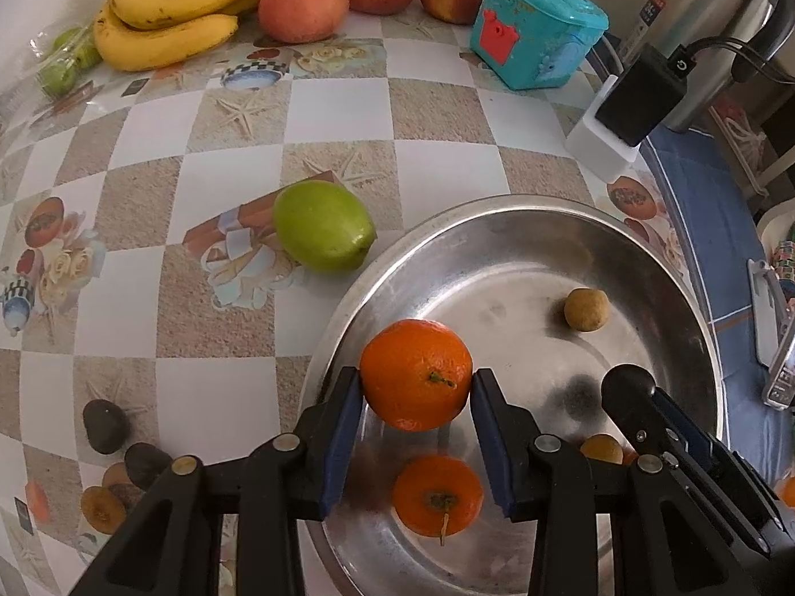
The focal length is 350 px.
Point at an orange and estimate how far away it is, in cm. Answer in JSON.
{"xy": [414, 367], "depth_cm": 10.6}
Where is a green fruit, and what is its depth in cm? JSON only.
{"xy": [322, 223], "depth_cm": 13.8}
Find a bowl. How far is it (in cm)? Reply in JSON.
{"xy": [493, 267], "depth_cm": 17.3}
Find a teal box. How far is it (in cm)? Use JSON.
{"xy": [535, 30], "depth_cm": 18.0}
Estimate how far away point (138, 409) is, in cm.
12.6
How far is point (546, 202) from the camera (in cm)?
16.1
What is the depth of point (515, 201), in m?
0.158
